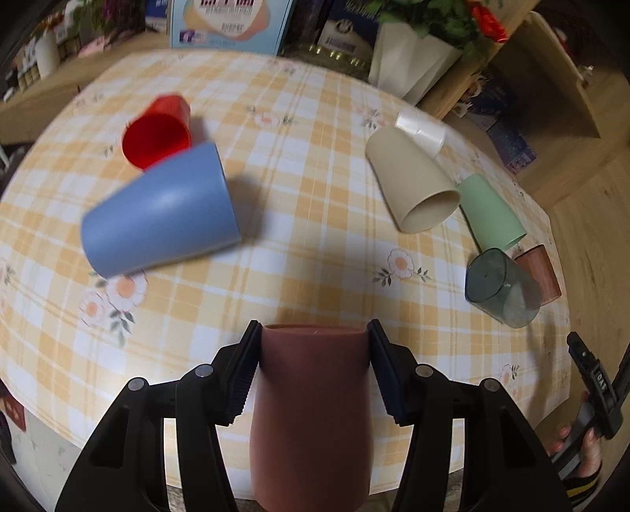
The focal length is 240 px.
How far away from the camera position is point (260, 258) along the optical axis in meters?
0.183

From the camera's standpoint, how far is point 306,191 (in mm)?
219

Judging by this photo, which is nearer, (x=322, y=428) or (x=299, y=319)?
(x=322, y=428)

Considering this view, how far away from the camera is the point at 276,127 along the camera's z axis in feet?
0.798

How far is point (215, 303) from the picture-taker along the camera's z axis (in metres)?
0.161

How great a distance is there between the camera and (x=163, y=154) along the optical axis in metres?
0.184

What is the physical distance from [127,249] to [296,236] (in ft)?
0.428

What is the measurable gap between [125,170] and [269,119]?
0.171 meters

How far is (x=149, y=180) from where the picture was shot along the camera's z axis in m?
0.111

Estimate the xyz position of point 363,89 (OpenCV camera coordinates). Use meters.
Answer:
(0.089, -0.308, 0.349)

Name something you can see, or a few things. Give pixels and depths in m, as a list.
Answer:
- red cup (157, 131): 0.172 m
- blue cup (157, 212): 0.112 m
- matte terracotta cup (312, 410): 0.087 m

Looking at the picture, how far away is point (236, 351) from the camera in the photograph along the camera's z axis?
0.090m

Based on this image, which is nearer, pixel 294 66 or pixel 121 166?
pixel 121 166

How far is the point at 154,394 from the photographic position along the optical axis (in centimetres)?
6.3

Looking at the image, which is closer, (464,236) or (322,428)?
(322,428)

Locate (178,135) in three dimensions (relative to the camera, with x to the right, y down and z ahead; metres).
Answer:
(-0.128, -0.120, 0.182)

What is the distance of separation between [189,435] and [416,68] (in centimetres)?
53.2

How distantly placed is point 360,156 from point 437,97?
0.319m
